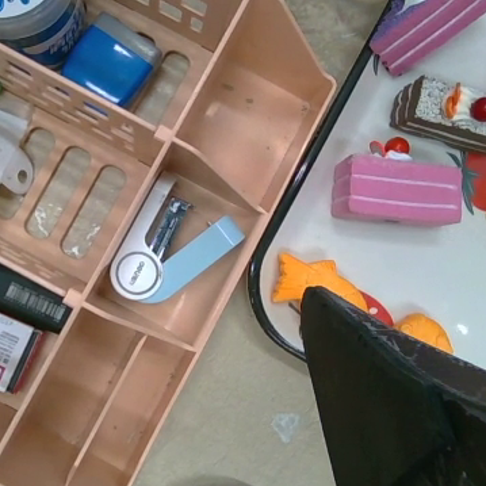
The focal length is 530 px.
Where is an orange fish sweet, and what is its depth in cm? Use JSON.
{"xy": [298, 274], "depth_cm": 29.7}
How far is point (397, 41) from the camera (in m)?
0.309
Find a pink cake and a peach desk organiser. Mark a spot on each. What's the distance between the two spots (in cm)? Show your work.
Pink cake: at (377, 188), depth ≈ 29.2 cm
Peach desk organiser: at (61, 452), depth ≈ 26.7 cm
Offset in the image plane ≈ 21.8 cm
Depth offset = 29.2 - 26.7 = 2.5 cm
Straight-line distance = √(offset in the image plane² + depth offset²) = √(21.8² + 2.5²) = 21.9 cm
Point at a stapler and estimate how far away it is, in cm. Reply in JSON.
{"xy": [145, 276], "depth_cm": 25.6}
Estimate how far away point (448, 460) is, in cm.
7.1
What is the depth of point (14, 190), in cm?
29.8
